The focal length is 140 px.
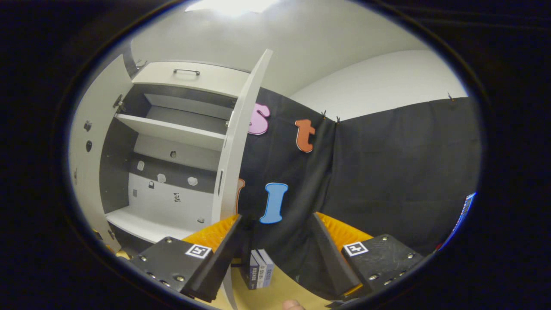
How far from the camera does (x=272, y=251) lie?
0.78m

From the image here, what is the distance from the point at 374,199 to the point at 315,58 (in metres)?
1.77

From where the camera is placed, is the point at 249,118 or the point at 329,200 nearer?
the point at 249,118

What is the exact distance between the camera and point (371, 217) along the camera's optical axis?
0.57m

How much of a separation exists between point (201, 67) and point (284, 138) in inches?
25.60

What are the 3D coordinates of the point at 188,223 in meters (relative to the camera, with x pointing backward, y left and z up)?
(-0.518, 0.438, -0.370)

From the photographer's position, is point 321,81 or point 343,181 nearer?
point 343,181

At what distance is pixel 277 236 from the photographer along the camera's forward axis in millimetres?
801

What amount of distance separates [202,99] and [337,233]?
552 millimetres

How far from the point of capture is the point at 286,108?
2.999ft

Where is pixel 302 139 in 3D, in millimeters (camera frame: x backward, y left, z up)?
(-891, -174, 137)

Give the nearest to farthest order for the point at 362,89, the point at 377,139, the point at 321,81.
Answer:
the point at 377,139 → the point at 362,89 → the point at 321,81

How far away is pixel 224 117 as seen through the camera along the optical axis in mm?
598

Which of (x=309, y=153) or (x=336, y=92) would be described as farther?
(x=336, y=92)

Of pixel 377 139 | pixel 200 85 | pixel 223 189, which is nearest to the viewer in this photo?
pixel 223 189

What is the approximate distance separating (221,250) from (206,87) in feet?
1.58

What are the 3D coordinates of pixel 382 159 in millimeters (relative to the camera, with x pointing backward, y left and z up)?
(-638, -623, -10)

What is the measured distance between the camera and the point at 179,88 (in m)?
0.33

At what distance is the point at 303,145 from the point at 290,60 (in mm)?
1370

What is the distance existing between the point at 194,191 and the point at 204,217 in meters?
0.16

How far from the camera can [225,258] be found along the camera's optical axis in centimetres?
7.2

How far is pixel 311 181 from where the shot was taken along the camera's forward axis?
87.4cm

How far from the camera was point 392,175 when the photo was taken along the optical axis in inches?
21.87
